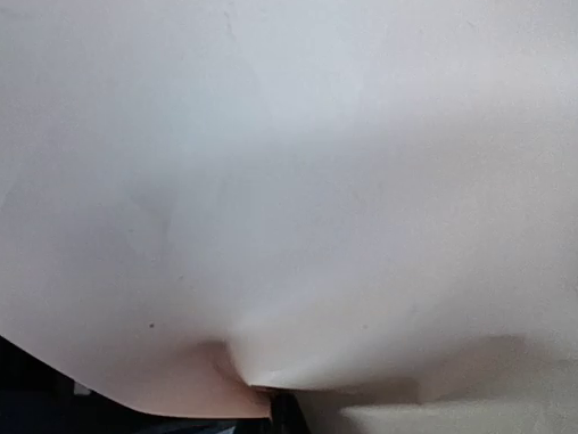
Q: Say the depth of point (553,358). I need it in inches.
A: 3.0 inches
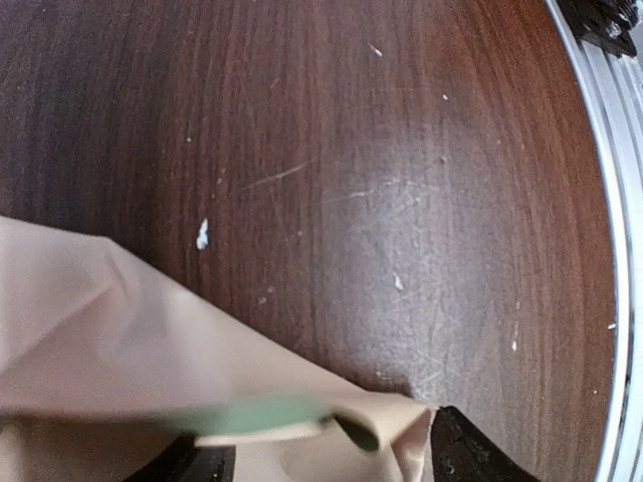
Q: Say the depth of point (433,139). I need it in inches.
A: 4.6 inches
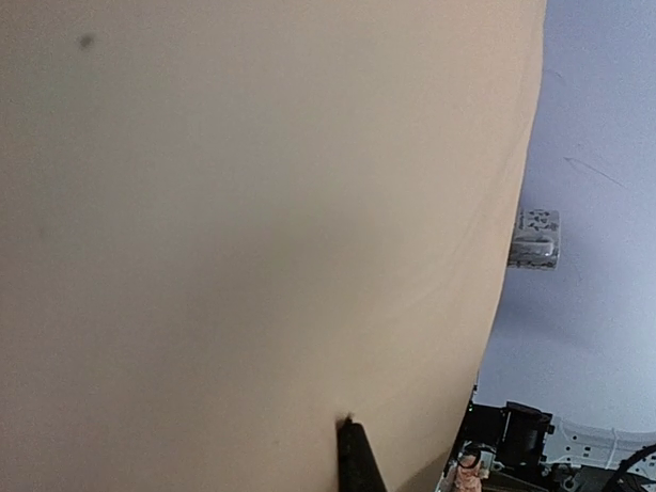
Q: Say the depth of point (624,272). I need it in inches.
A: 19.4 inches
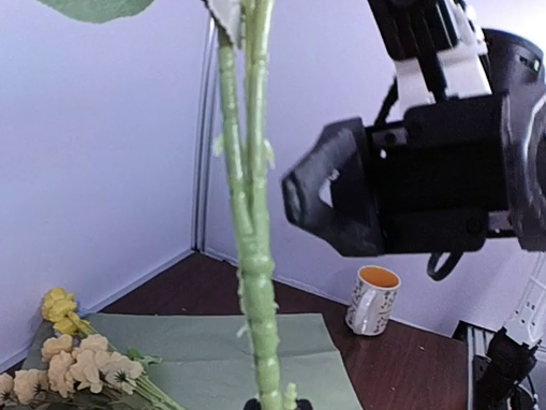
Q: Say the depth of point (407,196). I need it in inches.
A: 6.6 inches
